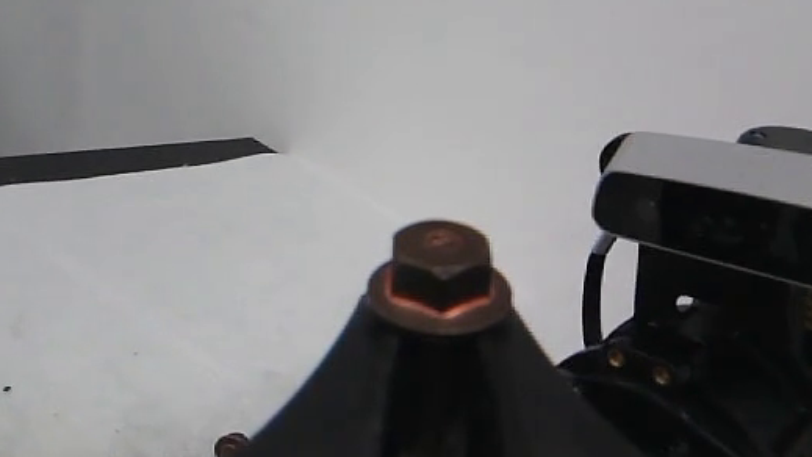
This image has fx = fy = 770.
The estimated width of the rusty bolt at (441, 259) is 1.4 centimetres.
From the lens, the rusty bolt at (441, 259) is about 10.7 centimetres away.
